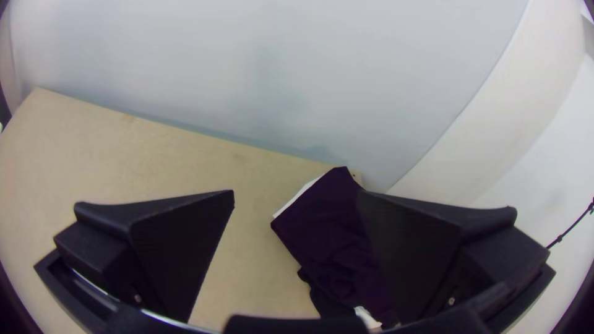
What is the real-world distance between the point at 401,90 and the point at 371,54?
5.24 inches

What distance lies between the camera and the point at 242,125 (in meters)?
0.530

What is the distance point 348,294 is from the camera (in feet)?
0.901

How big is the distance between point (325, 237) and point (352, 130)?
0.330 m

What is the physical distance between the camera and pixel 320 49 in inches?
15.74

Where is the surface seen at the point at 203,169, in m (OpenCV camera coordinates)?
(-0.192, 0.057, 0.400)

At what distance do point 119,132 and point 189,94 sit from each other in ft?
0.666

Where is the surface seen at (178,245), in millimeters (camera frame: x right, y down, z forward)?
(-41, 35, 58)

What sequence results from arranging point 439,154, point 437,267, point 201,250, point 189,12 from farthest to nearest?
point 439,154 > point 189,12 > point 201,250 > point 437,267

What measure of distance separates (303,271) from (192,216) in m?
0.323

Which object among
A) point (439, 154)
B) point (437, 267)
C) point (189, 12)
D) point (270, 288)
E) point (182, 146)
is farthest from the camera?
point (439, 154)

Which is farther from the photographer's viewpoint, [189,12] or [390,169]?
[390,169]

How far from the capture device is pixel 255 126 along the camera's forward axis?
534 millimetres

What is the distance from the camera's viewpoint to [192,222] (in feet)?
0.222

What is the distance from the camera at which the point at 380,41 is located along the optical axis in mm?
385

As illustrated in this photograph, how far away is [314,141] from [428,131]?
0.368m

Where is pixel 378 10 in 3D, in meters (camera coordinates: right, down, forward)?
(0.159, -0.258, 0.336)

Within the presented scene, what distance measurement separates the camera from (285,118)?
20.65 inches

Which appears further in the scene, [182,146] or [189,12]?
[182,146]

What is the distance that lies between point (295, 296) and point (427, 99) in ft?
1.821

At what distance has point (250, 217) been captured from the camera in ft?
1.215

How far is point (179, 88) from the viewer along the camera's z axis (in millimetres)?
437

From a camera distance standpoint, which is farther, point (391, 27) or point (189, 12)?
point (391, 27)
